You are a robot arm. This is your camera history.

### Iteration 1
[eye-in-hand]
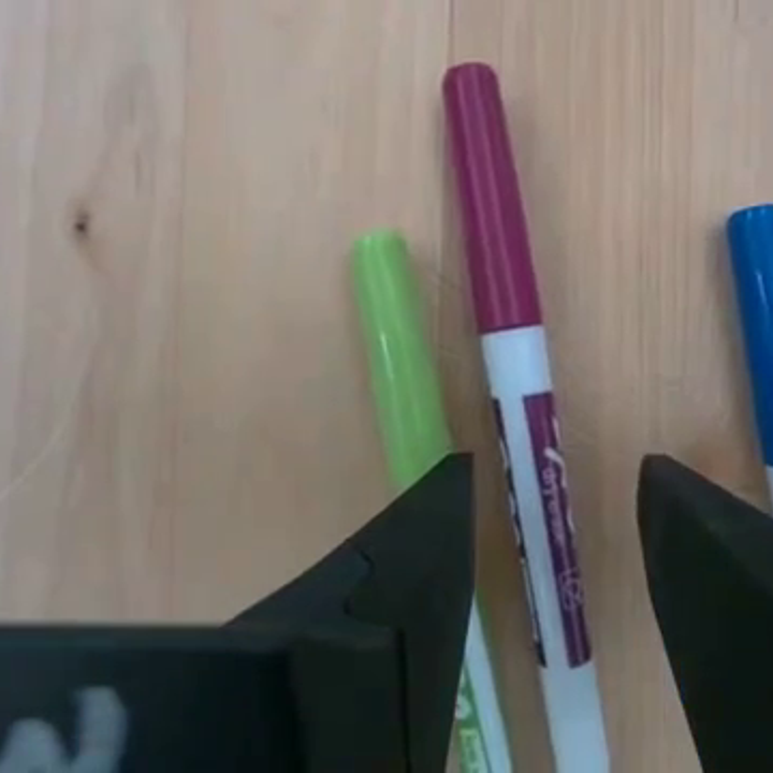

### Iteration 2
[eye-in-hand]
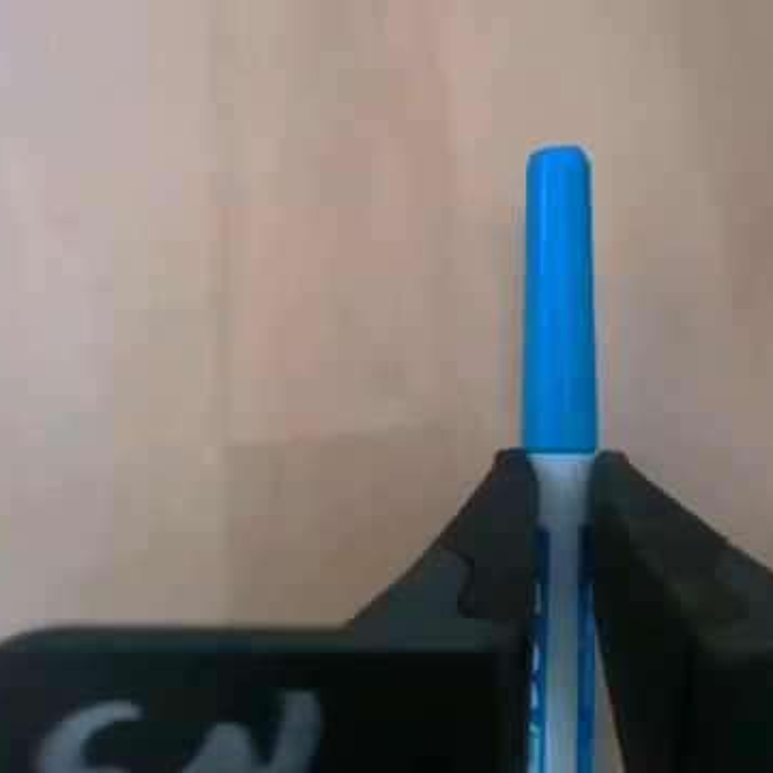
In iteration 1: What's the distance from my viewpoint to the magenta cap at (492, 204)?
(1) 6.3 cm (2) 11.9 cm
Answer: 2
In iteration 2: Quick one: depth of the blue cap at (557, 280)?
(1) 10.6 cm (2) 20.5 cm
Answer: 1
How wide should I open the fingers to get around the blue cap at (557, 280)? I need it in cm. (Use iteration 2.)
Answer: 1.1 cm
